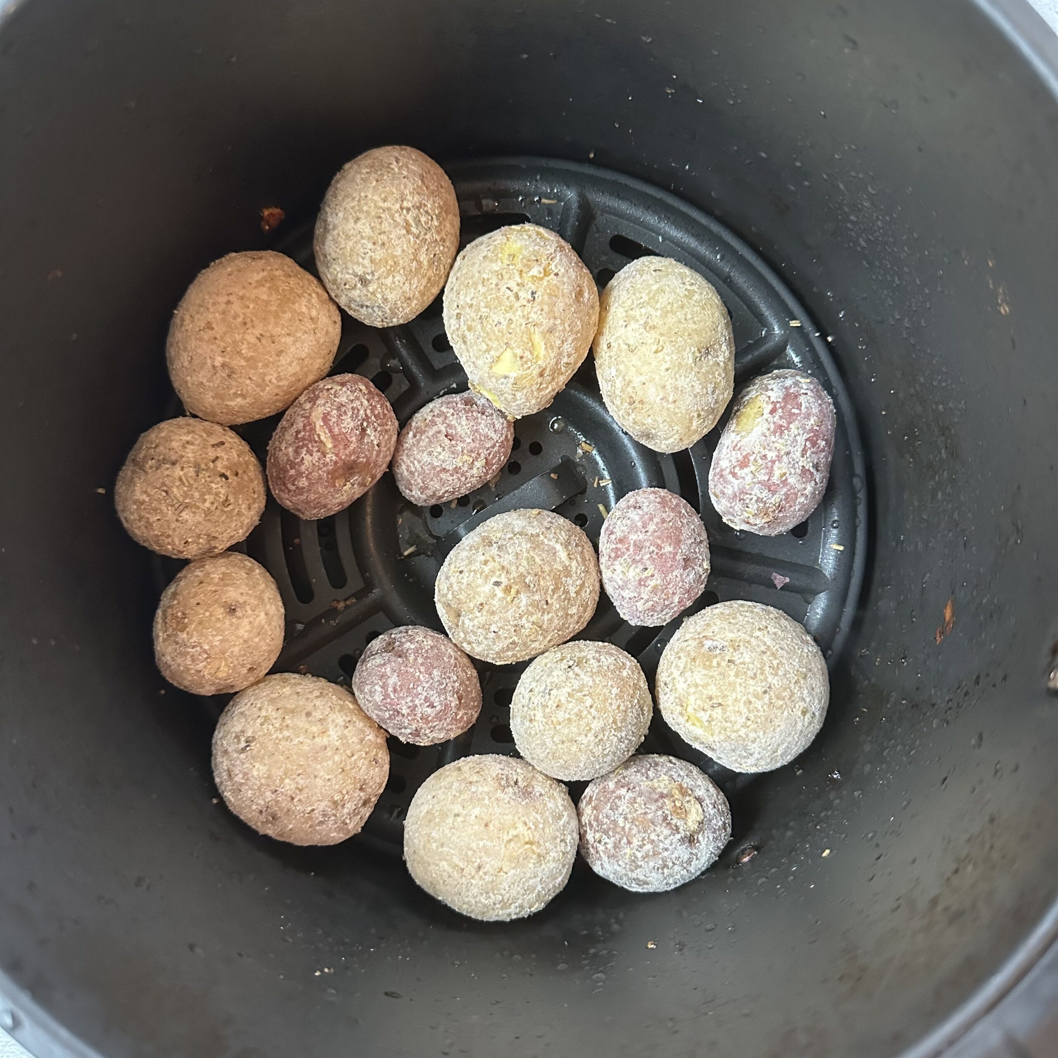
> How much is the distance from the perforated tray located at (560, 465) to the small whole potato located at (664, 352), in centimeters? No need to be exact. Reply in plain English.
It's about 6 cm.
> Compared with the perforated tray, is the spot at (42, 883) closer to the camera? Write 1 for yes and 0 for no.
1
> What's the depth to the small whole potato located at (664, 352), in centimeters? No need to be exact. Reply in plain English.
The depth is 30 cm.
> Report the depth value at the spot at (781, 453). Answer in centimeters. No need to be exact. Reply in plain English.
The spot at (781, 453) sits about 31 cm away.
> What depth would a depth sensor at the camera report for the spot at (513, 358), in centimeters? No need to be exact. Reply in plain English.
Roughly 30 cm.
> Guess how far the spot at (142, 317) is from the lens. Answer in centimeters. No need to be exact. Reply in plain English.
Roughly 31 cm from the viewpoint.
